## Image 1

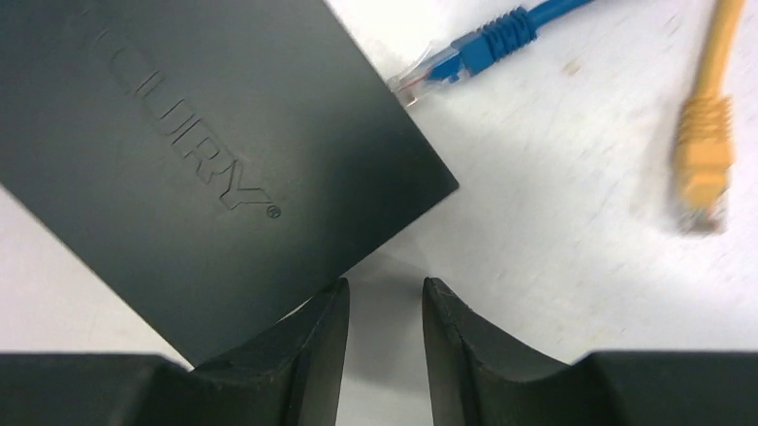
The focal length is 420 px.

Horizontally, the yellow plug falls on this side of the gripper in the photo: right
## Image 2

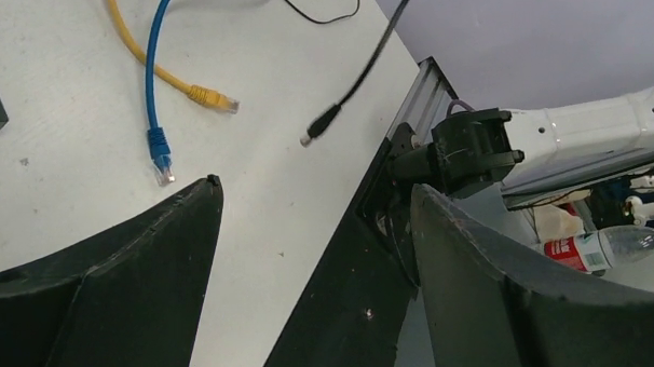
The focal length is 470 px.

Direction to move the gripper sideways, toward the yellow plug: left.
